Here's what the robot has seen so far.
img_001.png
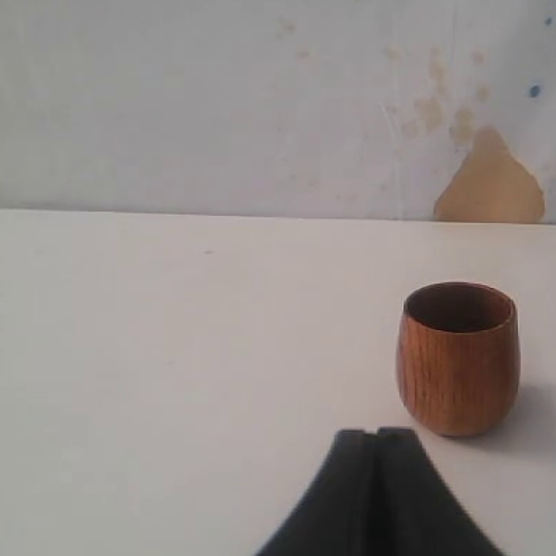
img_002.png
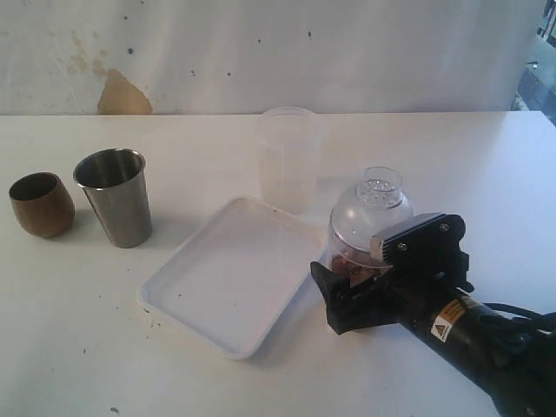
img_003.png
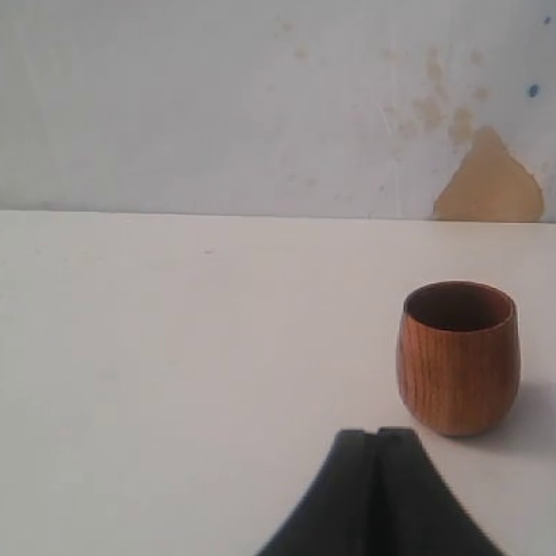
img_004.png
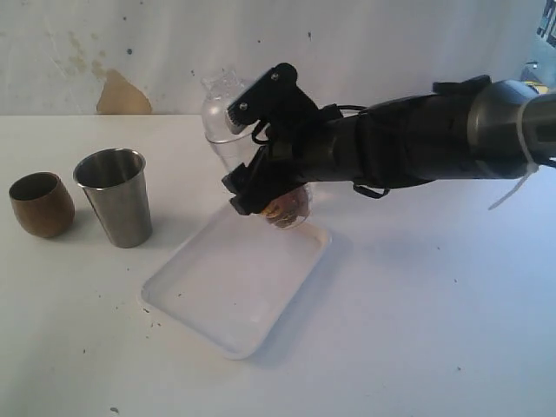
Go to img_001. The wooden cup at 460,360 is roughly 7.2 cm across.
